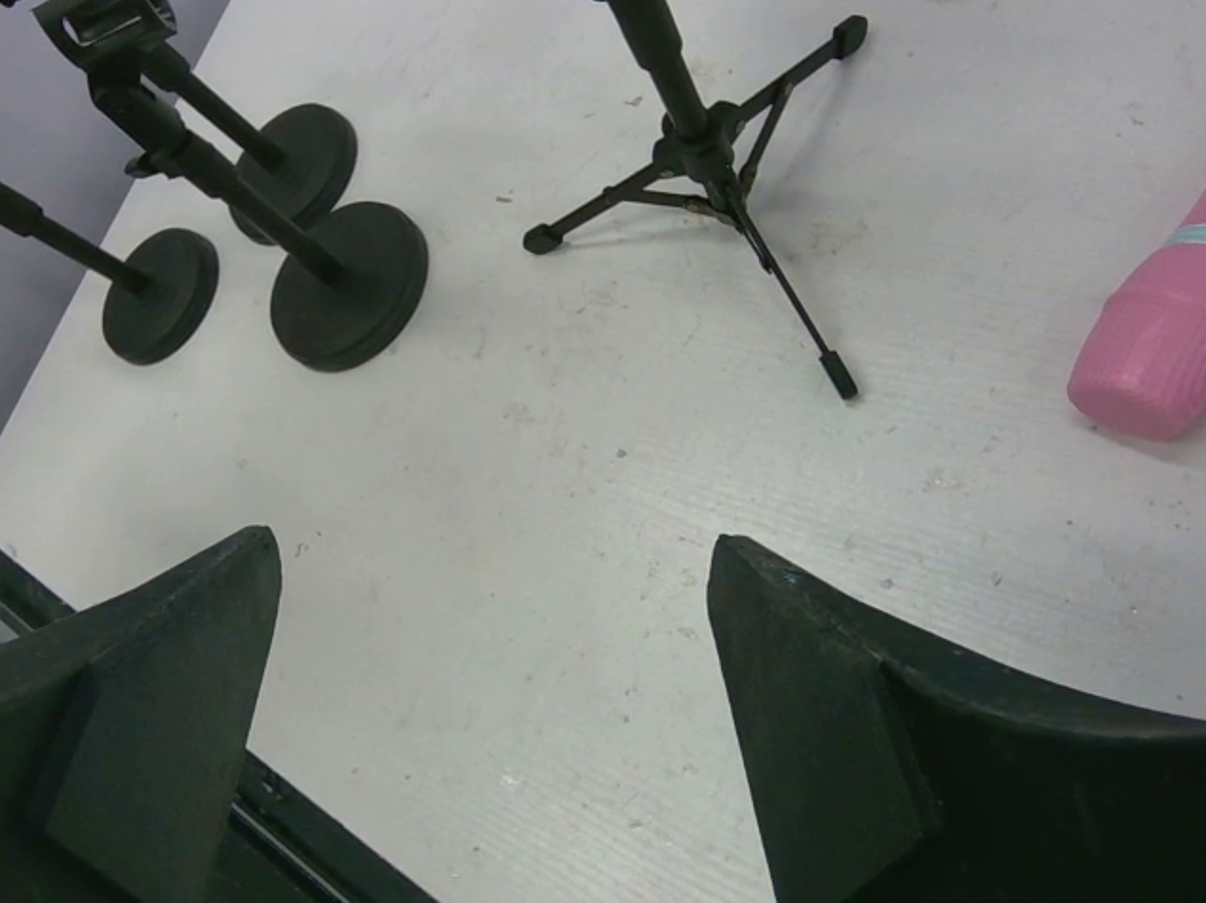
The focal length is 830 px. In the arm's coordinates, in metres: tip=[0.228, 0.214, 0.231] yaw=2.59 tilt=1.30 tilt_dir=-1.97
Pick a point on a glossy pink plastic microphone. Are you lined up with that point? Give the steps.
Glossy pink plastic microphone: at (1184, 318)
Spot straight below the gripper: (774, 675)
Error right in the image ≈ 0.156 m
Error up in the image ≈ 0.102 m
Image right, in the arm's axes = (cos(yaw), sin(yaw)) = (cos(2.59), sin(2.59)) = (-0.852, 0.524)
Image up, in the arm's axes = (-sin(yaw), cos(yaw)) = (-0.524, -0.852)
Move = error right × image right + error up × image up = 0.156 × (-0.852, 0.524) + 0.102 × (-0.524, -0.852) = (-0.186, -0.005) m
Target = tip + move = (0.228, 0.214) + (-0.186, -0.005) = (0.042, 0.209) m
Distance to move = √((-0.186)² + (-0.005)²) = 0.186 m
Lined up (within 0.02 m)? 0.186 ≥ 0.02, so no
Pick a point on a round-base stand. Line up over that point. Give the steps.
Round-base stand: at (339, 322)
Spot straight below the gripper: (774, 675)
Error right in the image ≈ -0.229 m
Error up in the image ≈ 0.220 m
Image right, in the arm's axes = (cos(yaw), sin(yaw)) = (cos(2.59), sin(2.59)) = (-0.852, 0.524)
Image up, in the arm's axes = (-sin(yaw), cos(yaw)) = (-0.524, -0.852)
Move = error right × image right + error up × image up = -0.229 × (-0.852, 0.524) + 0.220 × (-0.524, -0.852) = (0.080, -0.307) m
Target = tip + move = (0.228, 0.214) + (0.080, -0.307) = (0.308, -0.093) m
Distance to move = √(0.080² + (-0.307)²) = 0.317 m
Lined up already (within 0.02 m)? 0.317 ≥ 0.02, so no
